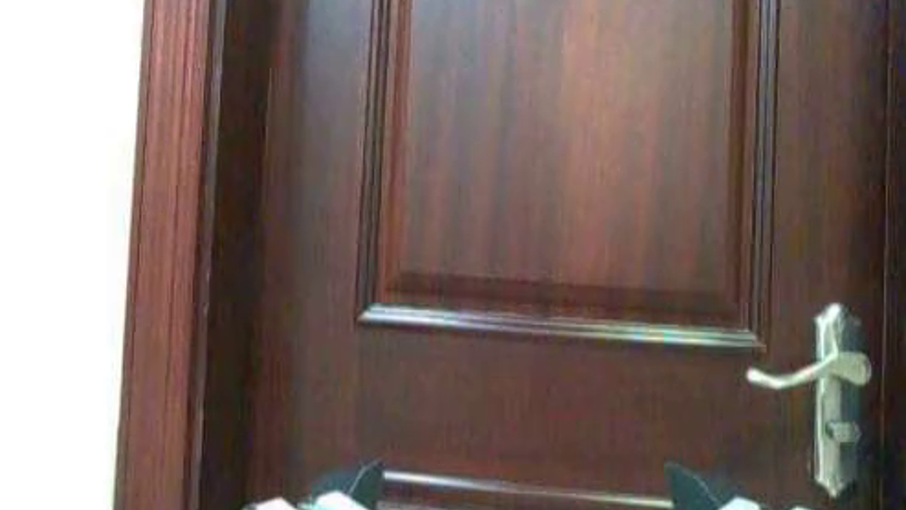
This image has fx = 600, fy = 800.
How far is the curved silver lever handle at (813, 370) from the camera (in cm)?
58.0
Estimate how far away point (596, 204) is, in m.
0.661
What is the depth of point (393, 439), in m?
0.668
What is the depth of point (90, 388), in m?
0.605
